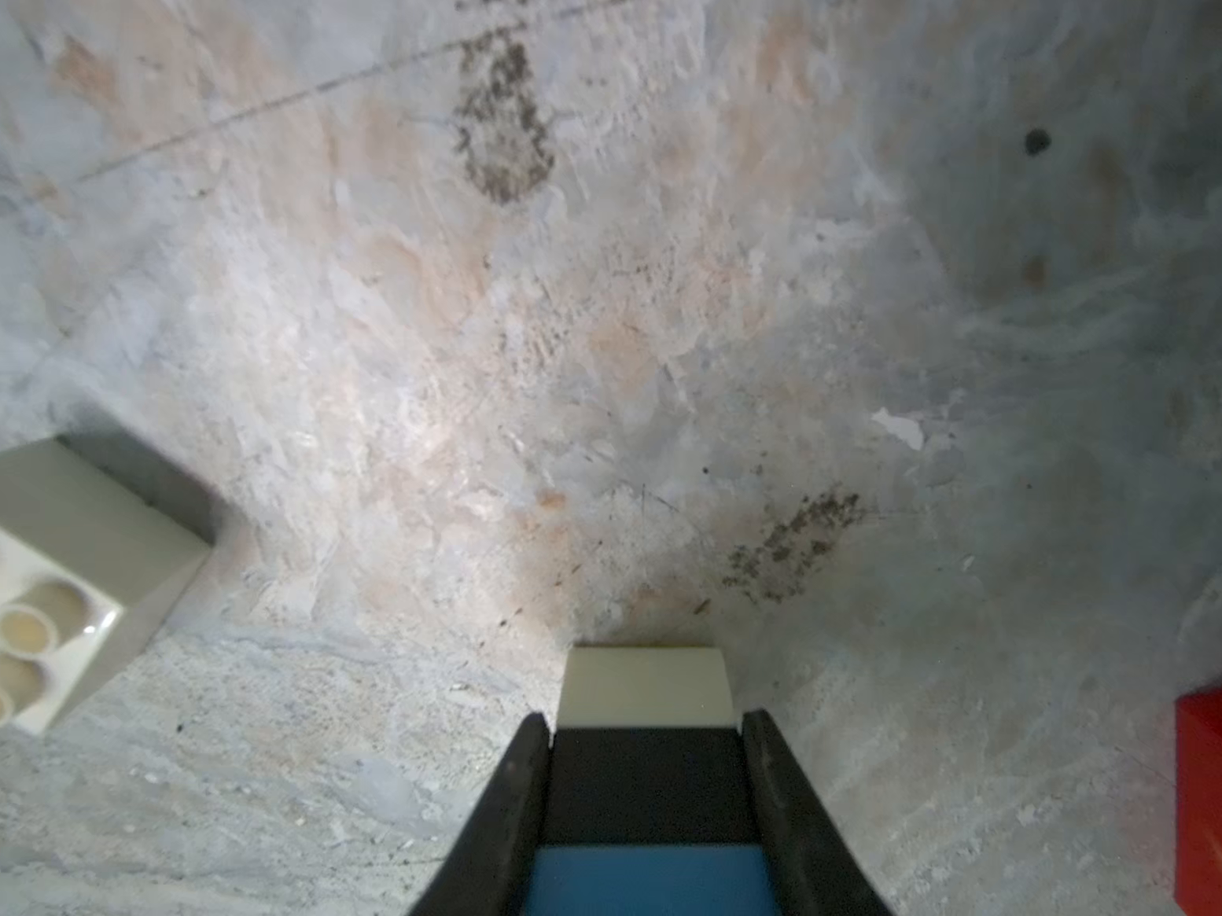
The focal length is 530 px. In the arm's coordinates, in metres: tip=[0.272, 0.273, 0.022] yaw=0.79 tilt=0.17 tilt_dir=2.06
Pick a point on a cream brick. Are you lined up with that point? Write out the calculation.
Cream brick: at (645, 682)
Going straight down, the gripper lands at: (637, 668)
Offset right in the image: about 0.001 m
Offset up in the image: about 0.006 m (as if seen from straight overhead; perspective puts the point's pixel below the landing spot)
Image right, in the arm's axes = (cos(yaw), sin(yaw)) = (cos(0.79), sin(0.79)) = (0.704, 0.710)
Image up, in the arm's axes = (-sin(yaw), cos(yaw)) = (-0.710, 0.704)
Move = offset right * image right + offset up * image up = 0.001 * (0.704, 0.710) + 0.006 * (-0.710, 0.704) = (-0.004, 0.005) m
New position = tip + move = (0.272, 0.273) + (-0.004, 0.005) = (0.268, 0.278) m
Length of the move = sqrt((-0.004)^2 + 0.005^2) = 0.006 m
Lined up (within 0.02 m)? 0.006 < 0.02, so yes
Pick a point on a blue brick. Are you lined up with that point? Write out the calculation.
Blue brick: at (649, 878)
Going straight down, the gripper lands at: (637, 668)
Offset right in the image: about -0.001 m
Offset up in the image: about 0.006 m (as if seen from straight overhead; perspective puts the point's pixel below the landing spot)
Image right, in the arm's axes = (cos(yaw), sin(yaw)) = (cos(0.79), sin(0.79)) = (0.704, 0.710)
Image up, in the arm's axes = (-sin(yaw), cos(yaw)) = (-0.710, 0.704)
Move = offset right * image right + offset up * image up = -0.001 * (0.704, 0.710) + 0.006 * (-0.710, 0.704) = (-0.005, 0.004) m
New position = tip + move = (0.272, 0.273) + (-0.005, 0.004) = (0.267, 0.277) m
Length of the move = sqrt((-0.005)^2 + 0.004^2) = 0.006 m
Lined up (within 0.02 m)? 0.006 < 0.02, so yes
